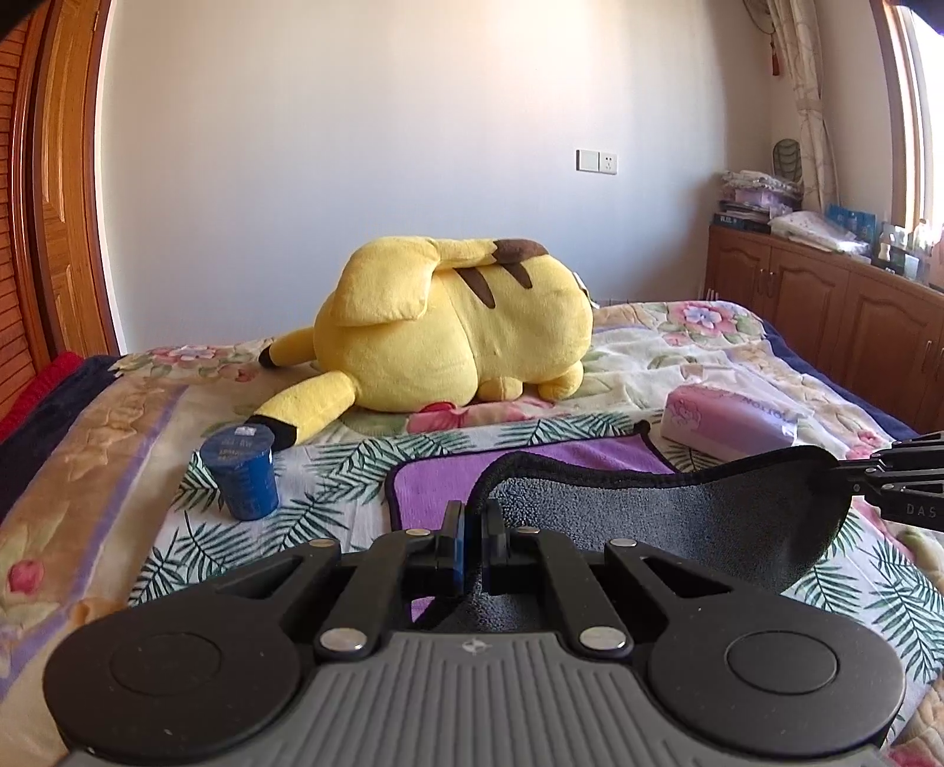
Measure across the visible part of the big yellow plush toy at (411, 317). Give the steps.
True span ≈ 21.4 cm
Edge pixels: (397, 237), (427, 405)
Apparent span = √((427 − 397)² + (405 − 237)²) = 171 px
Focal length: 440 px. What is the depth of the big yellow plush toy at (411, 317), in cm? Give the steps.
Depth = focal length × true span / apparent span = 440 × 21.4 / 171 = 55.1 cm
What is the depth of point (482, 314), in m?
0.548
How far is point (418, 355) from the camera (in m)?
0.512
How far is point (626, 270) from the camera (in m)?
1.613
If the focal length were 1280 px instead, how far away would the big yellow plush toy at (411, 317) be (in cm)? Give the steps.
Depth = focal length × true span / apparent span = 1280 × 21.4 / 171 = 160.2 cm
